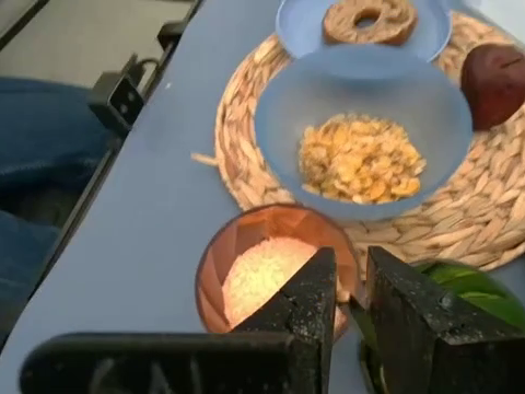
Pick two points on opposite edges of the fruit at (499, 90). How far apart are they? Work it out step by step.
True size ≈ 6.9 cm
Edge pixels: (485, 43), (508, 118)
Apparent size = √((508 - 485)² + (118 - 43)²) = 78 px
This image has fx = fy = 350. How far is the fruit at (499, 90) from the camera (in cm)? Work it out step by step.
Distance = focal length · true size / apparent size = 350 · 6.9 / 78 = 31.0 cm
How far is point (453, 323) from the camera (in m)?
0.06
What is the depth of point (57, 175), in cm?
48.9
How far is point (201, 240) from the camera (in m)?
0.32
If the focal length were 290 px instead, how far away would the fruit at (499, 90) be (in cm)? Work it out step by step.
Distance = focal length · true size / apparent size = 290 · 6.9 / 78 = 25.7 cm
